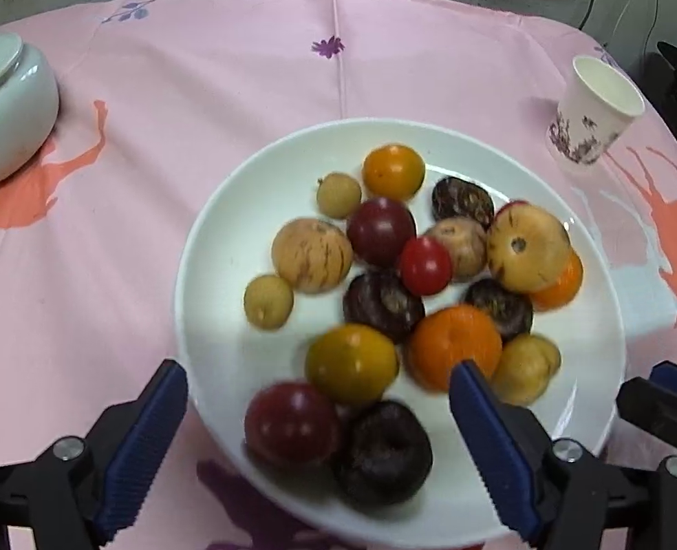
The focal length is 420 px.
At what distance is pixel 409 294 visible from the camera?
0.22 meters

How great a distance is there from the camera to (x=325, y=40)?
0.35 m

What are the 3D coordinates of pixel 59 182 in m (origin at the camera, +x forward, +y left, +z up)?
(0.248, 0.197, 0.064)

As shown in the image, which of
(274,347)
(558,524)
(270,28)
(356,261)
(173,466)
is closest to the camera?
(558,524)

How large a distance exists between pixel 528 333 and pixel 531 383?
27mm

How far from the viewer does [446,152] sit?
0.28 metres

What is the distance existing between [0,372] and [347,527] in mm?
203

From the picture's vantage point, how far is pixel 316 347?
18.4 centimetres

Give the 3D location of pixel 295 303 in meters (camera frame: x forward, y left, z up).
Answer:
(0.228, 0.023, -0.015)

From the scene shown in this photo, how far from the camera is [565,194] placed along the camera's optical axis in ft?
1.00

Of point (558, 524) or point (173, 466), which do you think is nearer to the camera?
point (558, 524)

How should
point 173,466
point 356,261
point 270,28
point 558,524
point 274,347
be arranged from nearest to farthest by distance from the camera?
point 558,524
point 173,466
point 274,347
point 356,261
point 270,28

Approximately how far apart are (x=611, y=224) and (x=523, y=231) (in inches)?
6.63

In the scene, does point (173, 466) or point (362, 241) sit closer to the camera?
point (173, 466)

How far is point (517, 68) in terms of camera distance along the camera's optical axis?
381mm

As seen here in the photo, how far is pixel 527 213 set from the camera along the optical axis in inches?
7.96

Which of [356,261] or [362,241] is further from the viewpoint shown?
[356,261]

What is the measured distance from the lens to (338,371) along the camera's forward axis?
0.582 ft

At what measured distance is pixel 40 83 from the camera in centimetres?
23.6

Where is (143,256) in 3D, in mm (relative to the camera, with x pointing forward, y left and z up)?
(233, 116, 10)

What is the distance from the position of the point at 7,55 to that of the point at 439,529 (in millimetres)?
390

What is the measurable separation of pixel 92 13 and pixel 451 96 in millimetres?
398

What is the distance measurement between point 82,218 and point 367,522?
0.24 m
